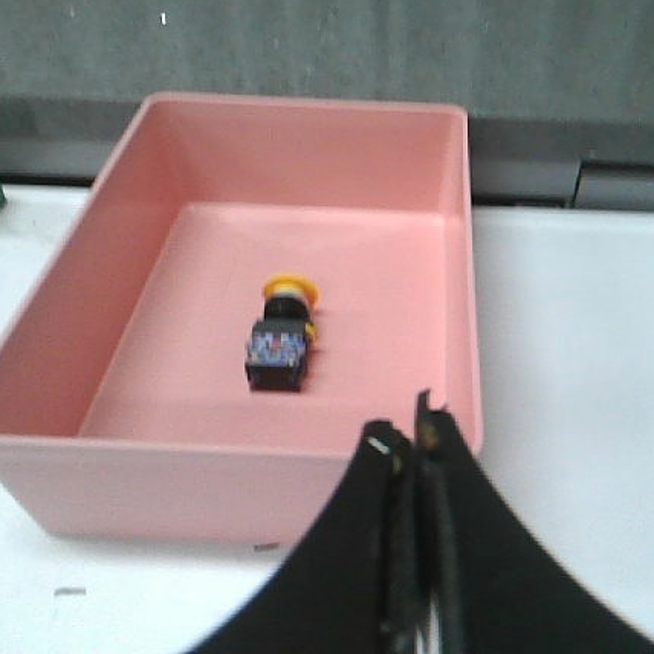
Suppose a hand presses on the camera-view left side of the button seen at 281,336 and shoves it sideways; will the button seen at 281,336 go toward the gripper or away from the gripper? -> toward the gripper
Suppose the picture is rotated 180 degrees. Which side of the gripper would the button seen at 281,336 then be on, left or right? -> right
